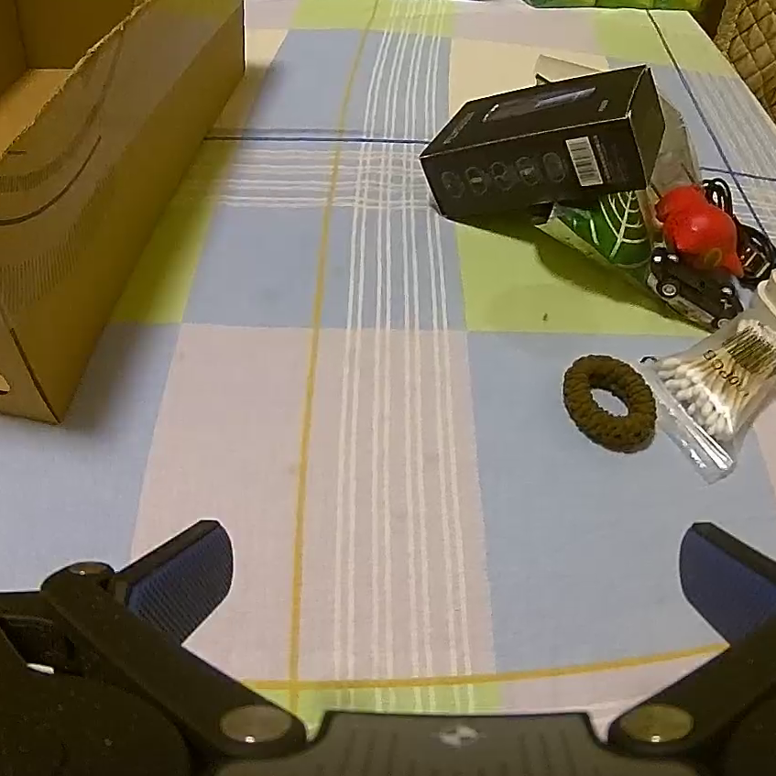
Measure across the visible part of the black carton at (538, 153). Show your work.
Real span ≈ 14.2 cm
Edge pixels: (426, 181), (664, 122)
Span in the image = √((664 - 426)² + (181 - 122)²) = 245 px
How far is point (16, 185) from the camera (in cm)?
21.0
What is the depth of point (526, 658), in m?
0.247
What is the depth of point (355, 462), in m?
0.291
